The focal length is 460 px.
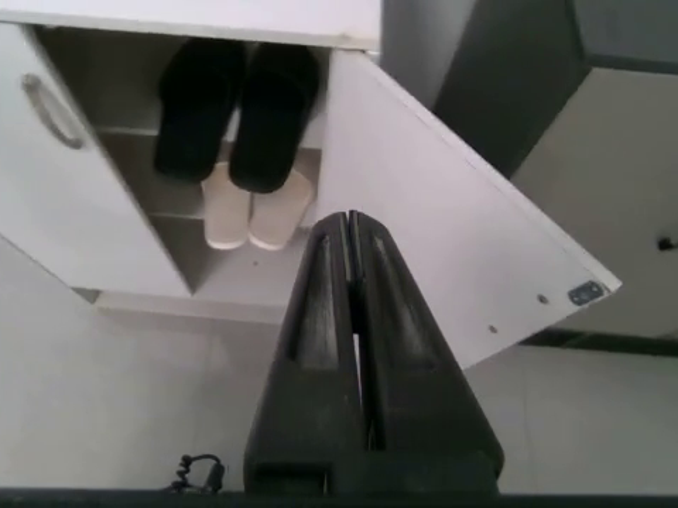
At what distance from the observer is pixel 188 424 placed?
1.135 m

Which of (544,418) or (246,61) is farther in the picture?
(544,418)

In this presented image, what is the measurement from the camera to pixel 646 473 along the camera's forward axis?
116.3cm

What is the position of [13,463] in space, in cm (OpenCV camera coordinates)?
(-78.1, 50.4, 105.8)

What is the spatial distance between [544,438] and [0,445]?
1331 millimetres

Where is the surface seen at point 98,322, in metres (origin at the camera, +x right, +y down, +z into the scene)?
(-0.635, 0.180, 1.178)

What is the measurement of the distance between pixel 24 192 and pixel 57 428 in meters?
0.726

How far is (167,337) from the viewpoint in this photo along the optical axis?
1.194 m

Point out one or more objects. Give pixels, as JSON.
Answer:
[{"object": "door", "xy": [459, 225]}, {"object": "slippers", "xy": [269, 124]}]

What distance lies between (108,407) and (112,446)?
0.311 ft

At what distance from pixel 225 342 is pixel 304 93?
2.604ft

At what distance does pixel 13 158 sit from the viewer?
1.856 feet

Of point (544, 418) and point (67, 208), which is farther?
point (544, 418)

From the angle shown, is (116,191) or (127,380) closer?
(116,191)

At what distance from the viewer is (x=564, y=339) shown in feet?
3.786

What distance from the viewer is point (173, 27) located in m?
0.392

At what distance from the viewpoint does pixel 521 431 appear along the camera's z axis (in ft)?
3.840

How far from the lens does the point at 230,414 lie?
1.156 m
